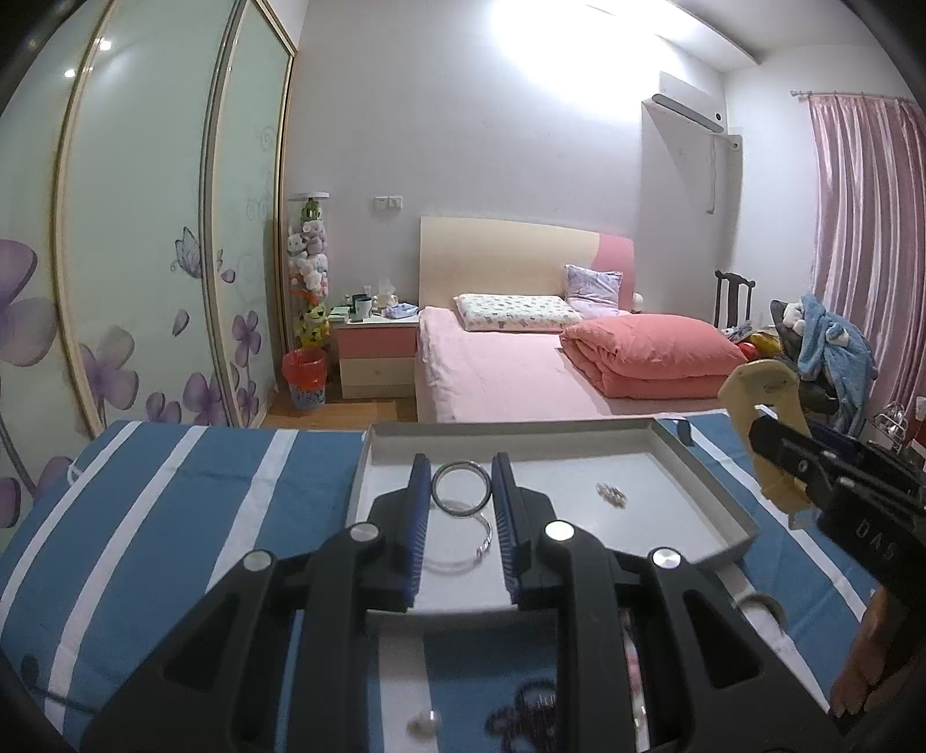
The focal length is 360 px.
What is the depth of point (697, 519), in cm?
26.7
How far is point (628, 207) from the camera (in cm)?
215.8
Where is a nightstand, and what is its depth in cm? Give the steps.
Position in the image: (377, 348)
Edges: (375, 314), (377, 397)
Span in the image = √((377 - 375)² + (397 - 314)²) = 83 px
Physical span ≈ 47.9 cm
Depth = focal length × physical span / span in the image = 360 × 47.9 / 83 = 207.8 cm
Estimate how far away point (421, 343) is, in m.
1.813
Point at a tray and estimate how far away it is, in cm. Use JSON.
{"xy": [680, 508], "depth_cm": 28.5}
